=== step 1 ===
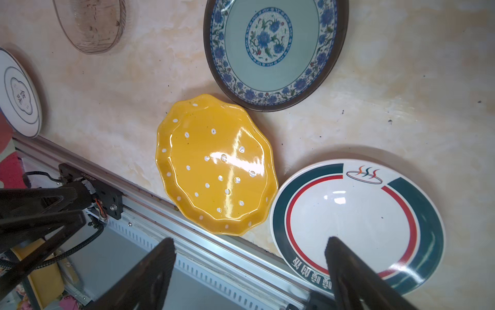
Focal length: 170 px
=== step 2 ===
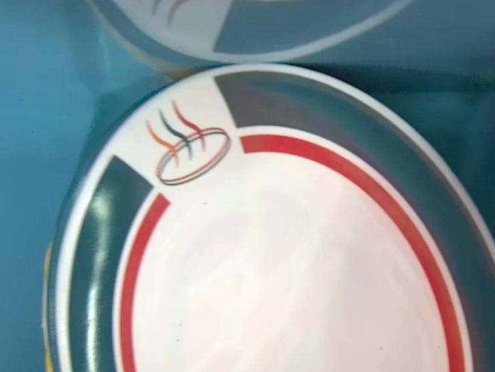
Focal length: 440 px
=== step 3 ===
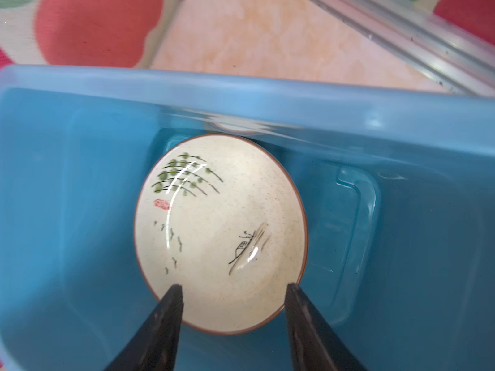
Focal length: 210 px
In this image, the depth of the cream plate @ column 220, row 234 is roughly 221 mm.
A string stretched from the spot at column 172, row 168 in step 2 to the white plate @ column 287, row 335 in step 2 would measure 68 mm.
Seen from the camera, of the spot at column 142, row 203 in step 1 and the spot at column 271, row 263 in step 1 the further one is the spot at column 142, row 203 in step 1.
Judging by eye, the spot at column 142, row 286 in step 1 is 68 mm from the camera.
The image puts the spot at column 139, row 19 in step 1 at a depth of 247 mm.
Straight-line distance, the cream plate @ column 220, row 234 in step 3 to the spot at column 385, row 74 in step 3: 233 mm.
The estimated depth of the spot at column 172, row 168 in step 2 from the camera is 171 mm.
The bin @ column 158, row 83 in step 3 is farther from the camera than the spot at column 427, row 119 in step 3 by 26 mm.
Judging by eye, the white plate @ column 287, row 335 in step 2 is 151 mm from the camera.
